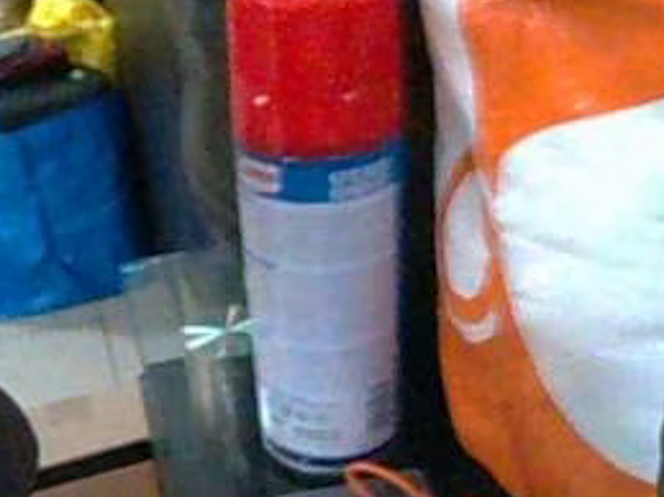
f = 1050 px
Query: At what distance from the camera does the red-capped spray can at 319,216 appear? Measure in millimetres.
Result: About 370 millimetres.
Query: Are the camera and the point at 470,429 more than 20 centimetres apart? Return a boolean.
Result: True
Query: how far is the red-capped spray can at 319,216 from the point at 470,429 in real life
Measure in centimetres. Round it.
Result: About 9 centimetres.
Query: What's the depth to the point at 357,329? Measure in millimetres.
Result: About 396 millimetres.
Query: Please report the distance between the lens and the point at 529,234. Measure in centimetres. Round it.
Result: About 30 centimetres.
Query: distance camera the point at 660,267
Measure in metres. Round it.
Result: About 0.28 metres.
